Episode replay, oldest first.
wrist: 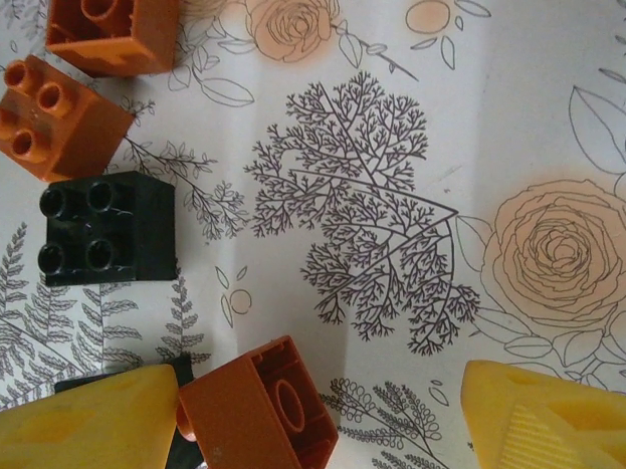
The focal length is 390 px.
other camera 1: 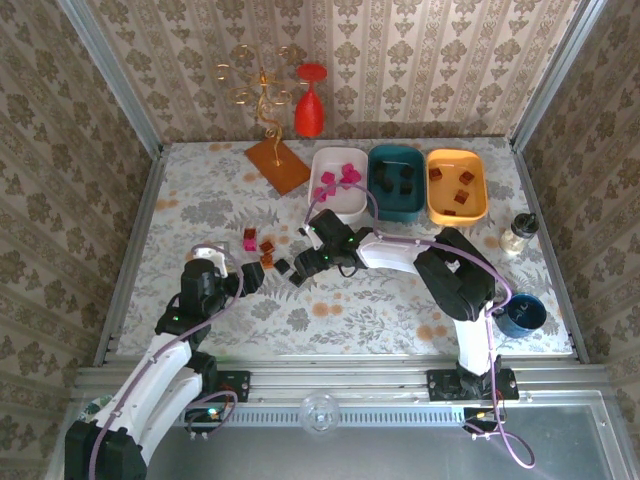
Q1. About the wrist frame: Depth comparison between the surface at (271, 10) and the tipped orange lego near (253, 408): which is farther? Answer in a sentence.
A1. Of the surface at (271, 10) and the tipped orange lego near (253, 408), the one with the larger depth is the surface at (271, 10).

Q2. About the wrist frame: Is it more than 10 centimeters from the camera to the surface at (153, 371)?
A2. Nope

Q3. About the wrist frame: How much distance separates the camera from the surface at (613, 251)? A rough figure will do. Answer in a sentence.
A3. Measured from the camera, the surface at (613, 251) is 10 centimeters away.

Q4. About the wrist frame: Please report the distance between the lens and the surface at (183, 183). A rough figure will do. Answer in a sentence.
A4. The estimated depth of the surface at (183, 183) from the camera is 13 centimeters.

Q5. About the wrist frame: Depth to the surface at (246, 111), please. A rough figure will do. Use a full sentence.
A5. The camera's distance to the surface at (246, 111) comes out to 13 centimeters.

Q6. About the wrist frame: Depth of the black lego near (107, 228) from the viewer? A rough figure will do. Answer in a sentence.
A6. The distance from the camera to the black lego near (107, 228) is 11 centimeters.

